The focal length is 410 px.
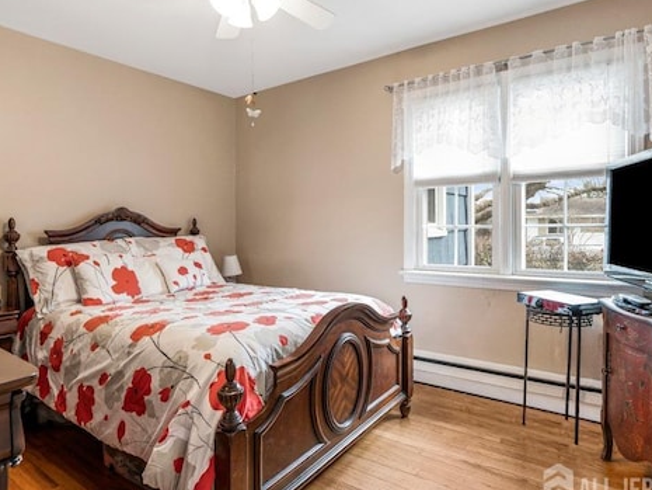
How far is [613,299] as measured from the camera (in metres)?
2.15

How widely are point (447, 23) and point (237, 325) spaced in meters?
2.44

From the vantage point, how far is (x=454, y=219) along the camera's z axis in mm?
3188

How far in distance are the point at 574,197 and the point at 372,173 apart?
4.74ft

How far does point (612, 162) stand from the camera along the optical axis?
2.43m

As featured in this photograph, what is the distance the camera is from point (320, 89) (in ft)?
12.1

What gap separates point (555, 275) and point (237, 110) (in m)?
3.34

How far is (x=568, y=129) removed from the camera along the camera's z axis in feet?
8.64

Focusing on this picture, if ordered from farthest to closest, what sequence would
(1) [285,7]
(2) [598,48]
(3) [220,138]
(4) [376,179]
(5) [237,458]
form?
(3) [220,138] > (4) [376,179] > (2) [598,48] > (1) [285,7] > (5) [237,458]

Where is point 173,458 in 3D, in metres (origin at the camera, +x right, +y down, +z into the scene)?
(-0.57, 0.79, 1.54)

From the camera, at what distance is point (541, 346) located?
2.81 metres

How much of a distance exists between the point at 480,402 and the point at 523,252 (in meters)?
1.08

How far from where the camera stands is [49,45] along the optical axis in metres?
2.91

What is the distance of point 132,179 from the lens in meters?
3.47

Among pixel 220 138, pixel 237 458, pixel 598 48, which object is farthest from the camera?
pixel 220 138

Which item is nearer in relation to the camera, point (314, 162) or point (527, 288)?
point (527, 288)

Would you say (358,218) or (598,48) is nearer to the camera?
(598,48)

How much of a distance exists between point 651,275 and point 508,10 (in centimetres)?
183

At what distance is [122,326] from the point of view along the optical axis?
203 cm

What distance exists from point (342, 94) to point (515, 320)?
2260 mm

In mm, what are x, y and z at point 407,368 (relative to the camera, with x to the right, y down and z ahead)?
(517, 789, 2717)

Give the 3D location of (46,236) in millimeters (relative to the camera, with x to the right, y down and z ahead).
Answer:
(-2021, -63, 2915)

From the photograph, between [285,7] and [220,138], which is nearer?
[285,7]
